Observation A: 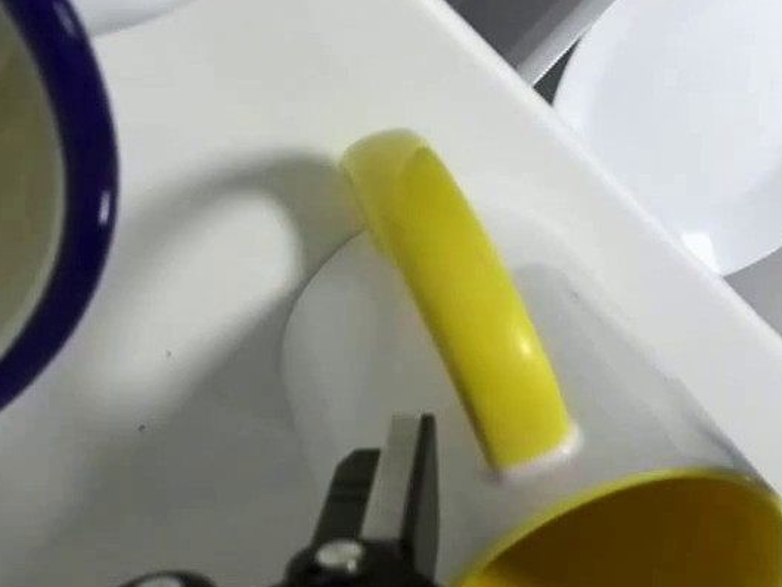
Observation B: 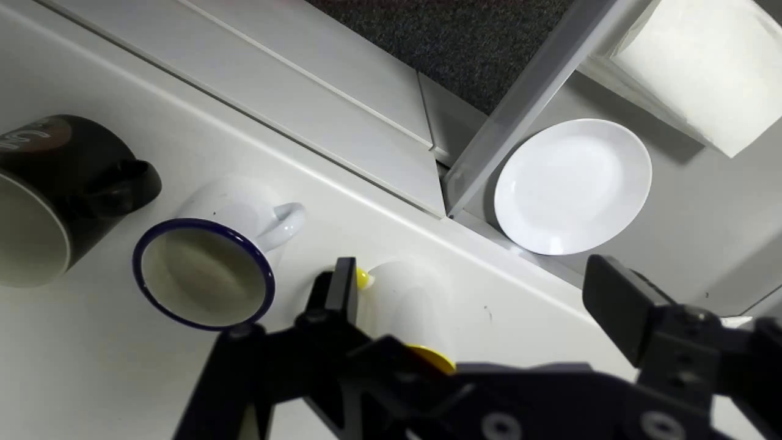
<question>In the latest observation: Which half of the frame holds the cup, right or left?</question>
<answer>Left.</answer>
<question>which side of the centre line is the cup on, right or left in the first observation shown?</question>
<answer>Right.</answer>
